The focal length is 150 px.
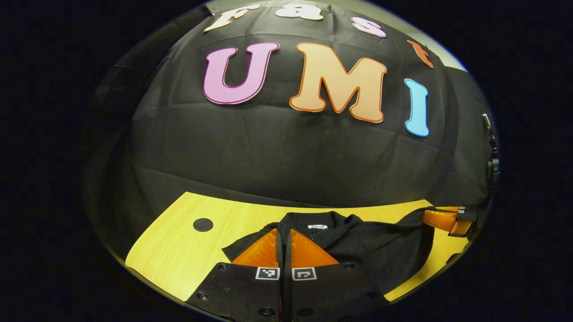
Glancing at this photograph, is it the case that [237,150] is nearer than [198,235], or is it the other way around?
[198,235]

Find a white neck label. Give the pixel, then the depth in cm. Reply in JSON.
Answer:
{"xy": [317, 226], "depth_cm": 29.6}

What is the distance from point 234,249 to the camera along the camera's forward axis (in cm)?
19.9

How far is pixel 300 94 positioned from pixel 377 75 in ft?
1.026

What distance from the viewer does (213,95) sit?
384mm

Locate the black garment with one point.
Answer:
[380, 250]

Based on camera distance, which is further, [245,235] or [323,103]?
[323,103]

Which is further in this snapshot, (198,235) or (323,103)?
(323,103)

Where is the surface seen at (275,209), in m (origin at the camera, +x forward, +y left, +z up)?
(0.370, 0.031, -0.145)

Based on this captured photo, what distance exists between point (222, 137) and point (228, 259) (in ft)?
1.240

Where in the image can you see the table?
(179, 250)

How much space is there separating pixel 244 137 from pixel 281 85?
0.213 meters

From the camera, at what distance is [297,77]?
1.161 feet

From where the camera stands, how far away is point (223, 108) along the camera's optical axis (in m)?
0.389

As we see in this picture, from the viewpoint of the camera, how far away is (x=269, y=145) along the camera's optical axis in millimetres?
408

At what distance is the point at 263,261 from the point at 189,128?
0.511 meters

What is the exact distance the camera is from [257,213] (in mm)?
338

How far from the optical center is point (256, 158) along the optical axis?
1.374 ft

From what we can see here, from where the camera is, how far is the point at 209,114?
393mm

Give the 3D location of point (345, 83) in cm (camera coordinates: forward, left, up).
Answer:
(34.5, -18.1, 27.7)
